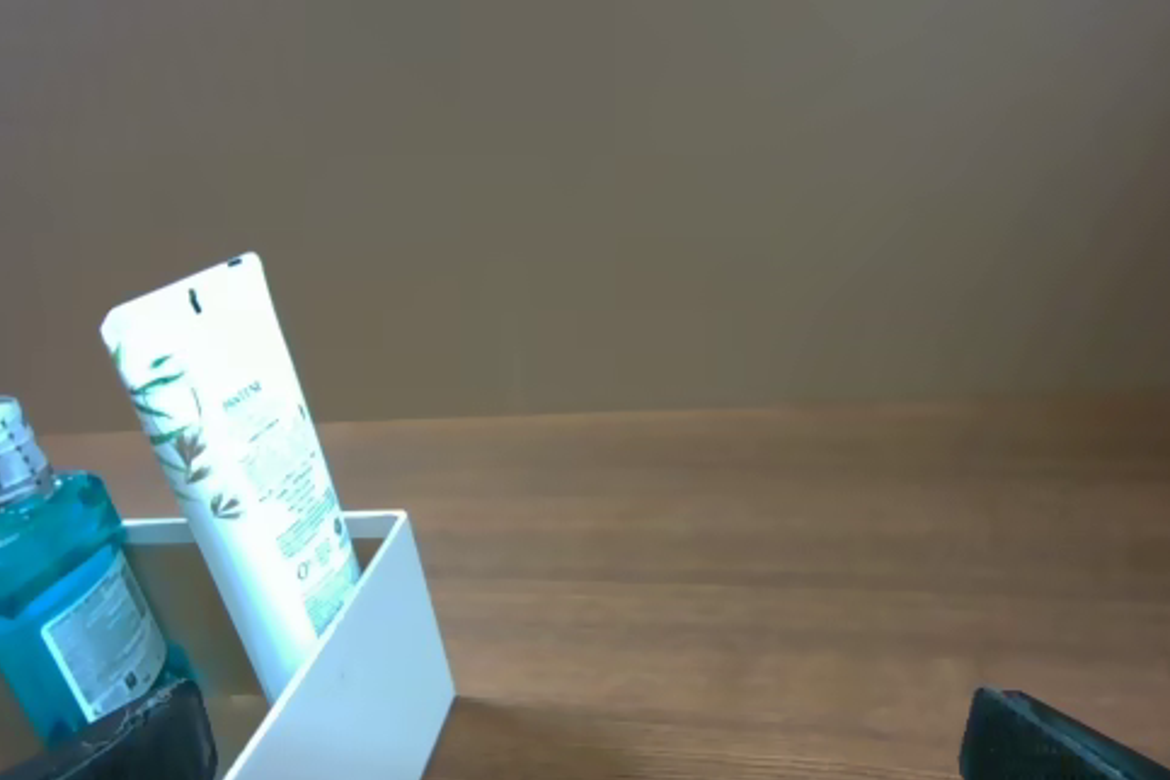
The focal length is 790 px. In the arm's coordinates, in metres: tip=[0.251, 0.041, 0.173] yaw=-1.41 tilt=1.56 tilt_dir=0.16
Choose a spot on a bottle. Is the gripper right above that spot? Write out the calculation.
Bottle: at (37, 589)
Spot straight below the gripper: below the image
Error right in the image ≈ -0.221 m
Error up in the image ≈ 0.162 m
Image right, in the arm's axes = (cos(yaw), sin(yaw)) = (cos(-1.41), sin(-1.41)) = (0.160, -0.987)
Image up, in the arm's axes = (-sin(yaw), cos(yaw)) = (0.987, 0.160)
Move = error right * image right + error up * image up = -0.221 * (0.160, -0.987) + 0.162 * (0.987, 0.160) = (0.125, 0.244) m
Target = tip + move = (0.251, 0.041) + (0.125, 0.244) = (0.376, 0.285) m
Distance to move = sqrt(0.125^2 + 0.244^2) = 0.274 m
Lined up (within 0.02 m)? 0.274 >= 0.02, so no
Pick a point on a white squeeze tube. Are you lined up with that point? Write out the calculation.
White squeeze tube: at (192, 337)
Spot straight below the gripper: below the image
Error right in the image ≈ -0.131 m
Error up in the image ≈ 0.165 m
Image right, in the arm's axes = (cos(yaw), sin(yaw)) = (cos(-1.41), sin(-1.41)) = (0.160, -0.987)
Image up, in the arm's axes = (-sin(yaw), cos(yaw)) = (0.987, 0.160)
Move = error right * image right + error up * image up = -0.131 * (0.160, -0.987) + 0.165 * (0.987, 0.160) = (0.142, 0.156) m
Target = tip + move = (0.251, 0.041) + (0.142, 0.156) = (0.393, 0.197) m
Distance to move = sqrt(0.142^2 + 0.156^2) = 0.211 m
Lined up (within 0.02 m)? 0.211 >= 0.02, so no
